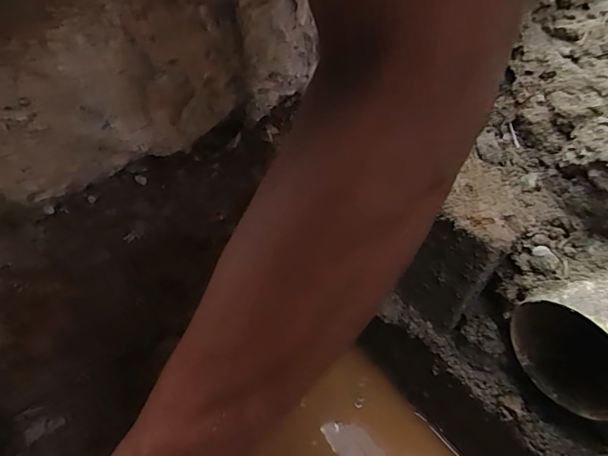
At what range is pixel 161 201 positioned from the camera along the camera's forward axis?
0.375 meters

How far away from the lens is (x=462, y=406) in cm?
49.2

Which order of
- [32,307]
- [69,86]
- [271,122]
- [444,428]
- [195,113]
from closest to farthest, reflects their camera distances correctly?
[69,86] → [32,307] → [195,113] → [271,122] → [444,428]

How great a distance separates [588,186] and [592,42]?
0.386 ft

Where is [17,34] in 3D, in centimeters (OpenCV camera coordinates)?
(-15.4, -10.4, 26.7)

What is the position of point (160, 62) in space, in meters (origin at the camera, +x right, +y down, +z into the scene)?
(-0.094, -0.108, 0.322)

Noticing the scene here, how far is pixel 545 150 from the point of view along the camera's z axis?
1.349ft

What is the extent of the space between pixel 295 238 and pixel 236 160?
0.251 m

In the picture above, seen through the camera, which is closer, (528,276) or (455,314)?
(528,276)

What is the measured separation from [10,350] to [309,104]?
0.285m

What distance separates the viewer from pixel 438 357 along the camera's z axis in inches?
19.36

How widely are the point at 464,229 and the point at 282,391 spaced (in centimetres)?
26.8

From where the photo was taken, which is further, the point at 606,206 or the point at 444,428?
the point at 444,428

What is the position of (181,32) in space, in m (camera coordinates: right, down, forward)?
(-0.080, -0.128, 0.320)

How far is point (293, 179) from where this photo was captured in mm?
181

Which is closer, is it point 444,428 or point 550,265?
point 550,265

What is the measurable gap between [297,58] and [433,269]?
0.227 m

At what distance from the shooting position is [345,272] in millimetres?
158

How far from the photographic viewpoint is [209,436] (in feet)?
0.639

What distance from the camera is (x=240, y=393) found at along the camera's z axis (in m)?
0.189

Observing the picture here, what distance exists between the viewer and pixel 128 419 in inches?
16.59

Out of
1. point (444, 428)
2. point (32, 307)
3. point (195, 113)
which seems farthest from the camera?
point (444, 428)

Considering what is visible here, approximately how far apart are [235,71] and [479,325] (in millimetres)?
317
